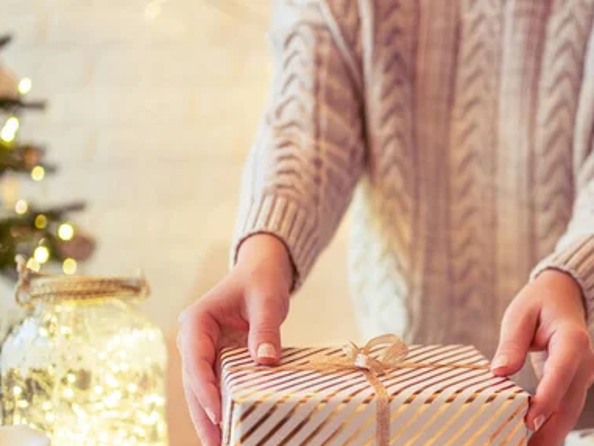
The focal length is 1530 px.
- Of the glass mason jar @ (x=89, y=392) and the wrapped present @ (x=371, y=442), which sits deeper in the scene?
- That's the glass mason jar.
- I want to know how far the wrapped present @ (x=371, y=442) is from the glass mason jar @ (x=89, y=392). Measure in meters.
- ~0.472 meters
